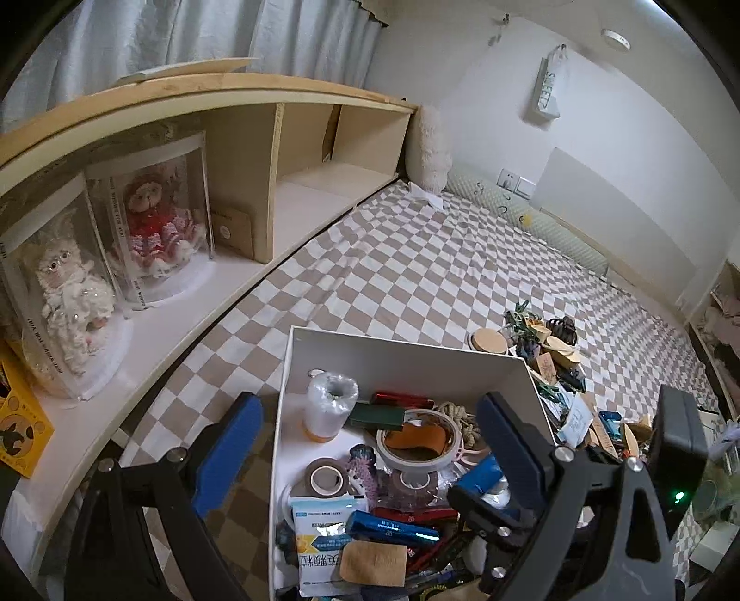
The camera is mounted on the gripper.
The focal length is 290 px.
Question: From the camera, how far is the spot at pixel (144, 418)? Give it in centimetres.
Answer: 22.6 centimeters

Question: Checking: how far is the spot at pixel (385, 351) from my camera right now? Give it in centimetres.
Answer: 26.6 centimeters

Question: Depth reading at the spot at pixel (563, 480)? Give it in centimetres.
Answer: 5.7 centimeters

Question: From where this photo was taken, how far away is the spot at pixel (156, 329)? Give it in centimetres.
Answer: 29.1 centimeters

Question: What's the length of the vector from the spot at pixel (144, 418) to the spot at pixel (385, 351)? Give it in centimetres.
Answer: 27.5 centimeters

Question: What's the camera depth reading for the spot at pixel (390, 507)? Give it in centimetres.
Answer: 22.8 centimeters

